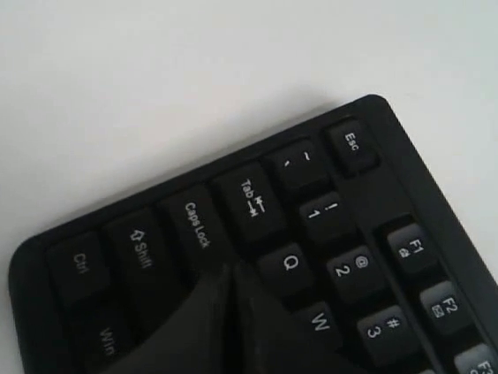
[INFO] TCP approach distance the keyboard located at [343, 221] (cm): 2.2
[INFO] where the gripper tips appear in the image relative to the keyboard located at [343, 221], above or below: below
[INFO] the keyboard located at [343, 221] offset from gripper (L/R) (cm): right by 3.5
